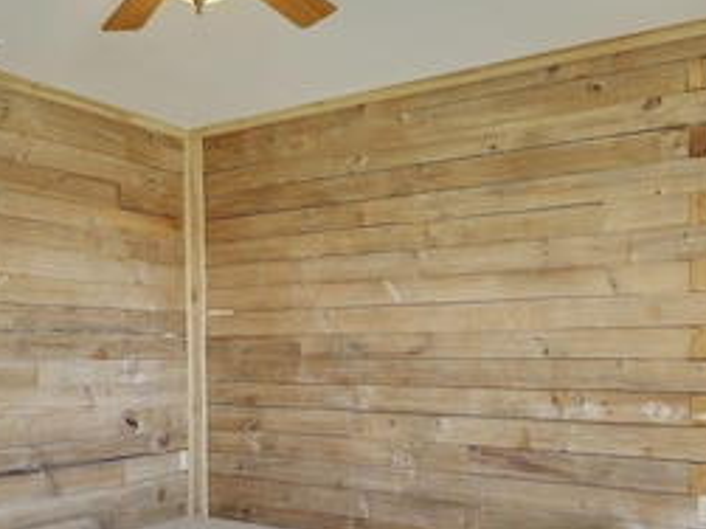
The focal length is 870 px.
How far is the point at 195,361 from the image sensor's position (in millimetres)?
5034

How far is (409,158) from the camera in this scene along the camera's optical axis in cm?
445

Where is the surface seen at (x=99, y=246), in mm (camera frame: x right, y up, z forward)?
(-1339, 93, 4486)

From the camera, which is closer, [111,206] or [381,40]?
[381,40]

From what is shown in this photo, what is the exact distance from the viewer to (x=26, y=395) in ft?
13.1

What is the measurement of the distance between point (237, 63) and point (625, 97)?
1.69 metres

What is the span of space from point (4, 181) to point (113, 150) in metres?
0.76

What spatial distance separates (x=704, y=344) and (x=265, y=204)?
2.35 meters

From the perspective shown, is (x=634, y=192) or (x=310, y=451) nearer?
(x=634, y=192)

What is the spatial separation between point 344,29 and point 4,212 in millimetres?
1765

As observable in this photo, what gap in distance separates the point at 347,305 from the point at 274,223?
0.66 meters

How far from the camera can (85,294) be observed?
4.38 m

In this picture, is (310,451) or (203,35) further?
(310,451)

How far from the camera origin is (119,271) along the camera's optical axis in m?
4.60

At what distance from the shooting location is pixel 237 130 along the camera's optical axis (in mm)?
5018

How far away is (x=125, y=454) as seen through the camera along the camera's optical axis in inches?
178

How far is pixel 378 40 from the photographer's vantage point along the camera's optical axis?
3.86 meters

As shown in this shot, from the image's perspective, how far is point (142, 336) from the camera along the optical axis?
15.5ft

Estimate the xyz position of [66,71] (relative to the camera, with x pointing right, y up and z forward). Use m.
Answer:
(-1.35, 0.89, 4.05)

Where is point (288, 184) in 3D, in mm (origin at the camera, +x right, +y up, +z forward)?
(-371, 426, 4820)

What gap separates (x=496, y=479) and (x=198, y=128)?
2.60 m
